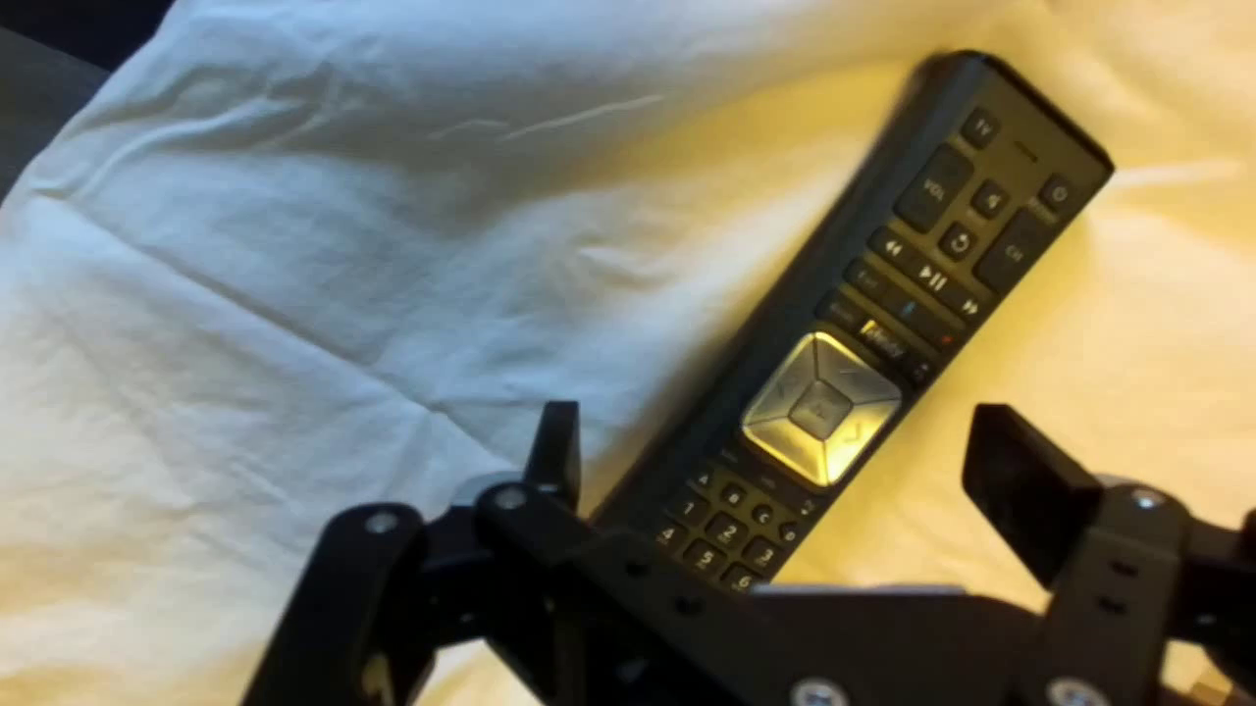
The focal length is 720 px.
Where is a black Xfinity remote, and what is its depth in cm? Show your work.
Pixel: (983, 173)
Endpoints: (782, 277), (920, 394)
Apparent size = sqrt((920 - 782)^2 + (394 - 277)^2) = 181 px
True size: about 4.9 cm
Depth = focal length * true size / apparent size = 720 * 4.9 / 181 = 19.5 cm
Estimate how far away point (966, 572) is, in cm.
22.8
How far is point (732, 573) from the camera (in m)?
0.202
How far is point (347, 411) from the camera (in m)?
0.201
